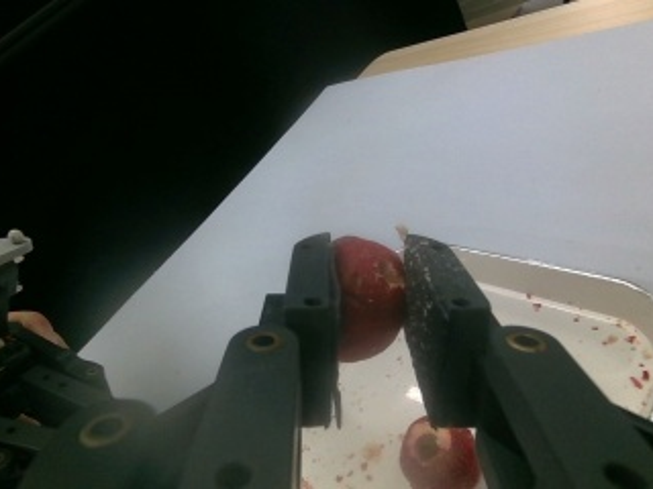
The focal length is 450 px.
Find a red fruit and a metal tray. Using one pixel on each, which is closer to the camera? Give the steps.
Red fruit: at (368, 265), depth: about 9.6 cm
Metal tray: at (613, 324), depth: about 17.7 cm
Compare the depths: 9.6 < 17.7
Closer to the camera: red fruit
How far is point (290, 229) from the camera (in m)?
0.39
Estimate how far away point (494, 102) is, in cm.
34.0
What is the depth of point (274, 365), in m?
0.06
